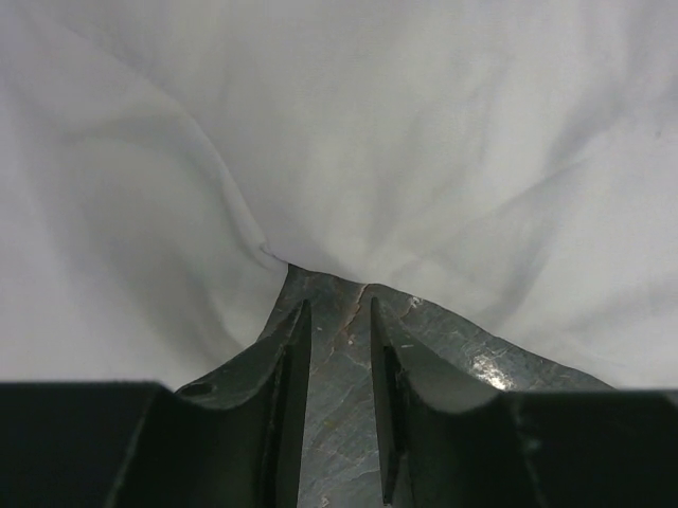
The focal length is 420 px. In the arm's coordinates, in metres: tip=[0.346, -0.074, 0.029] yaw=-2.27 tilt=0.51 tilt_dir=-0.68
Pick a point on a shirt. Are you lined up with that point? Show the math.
Shirt: pixel (371, 127)
Where the gripper would land: (341, 285)
Offset right in the picture ≈ 0.010 m
Offset up in the picture ≈ 0.061 m
Picture right, in the arm's axes = (cos(yaw), sin(yaw)) = (cos(-2.27), sin(-2.27)) = (-0.644, -0.765)
Picture up, in the arm's axes = (-sin(yaw), cos(yaw)) = (0.765, -0.644)
Move = offset right × picture right + offset up × picture up = 0.010 × (-0.644, -0.765) + 0.061 × (0.765, -0.644) = (0.040, -0.047) m
Goal = tip + move = (0.346, -0.074) + (0.040, -0.047) = (0.386, -0.121) m
Distance to move = √(0.040² + (-0.047)²) = 0.062 m
Lined up (within 0.02 m)? 0.062 ≥ 0.02, so no
